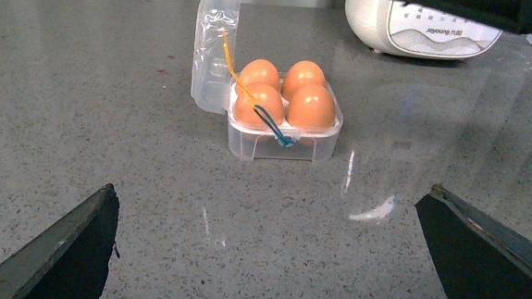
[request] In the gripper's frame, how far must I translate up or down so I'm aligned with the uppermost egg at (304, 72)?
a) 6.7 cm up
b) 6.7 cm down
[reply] b) 6.7 cm down
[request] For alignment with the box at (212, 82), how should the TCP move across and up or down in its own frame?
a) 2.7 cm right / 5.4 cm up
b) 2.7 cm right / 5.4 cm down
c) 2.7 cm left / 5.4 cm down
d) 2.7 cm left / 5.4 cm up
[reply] c) 2.7 cm left / 5.4 cm down
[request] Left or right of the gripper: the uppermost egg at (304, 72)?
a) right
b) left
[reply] a) right
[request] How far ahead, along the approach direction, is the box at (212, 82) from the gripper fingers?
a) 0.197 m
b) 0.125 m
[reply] a) 0.197 m
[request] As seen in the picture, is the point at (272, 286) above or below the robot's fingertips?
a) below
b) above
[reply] a) below
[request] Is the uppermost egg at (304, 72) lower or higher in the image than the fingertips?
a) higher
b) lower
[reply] a) higher
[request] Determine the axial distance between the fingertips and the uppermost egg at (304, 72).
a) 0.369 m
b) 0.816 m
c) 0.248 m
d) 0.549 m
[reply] c) 0.248 m
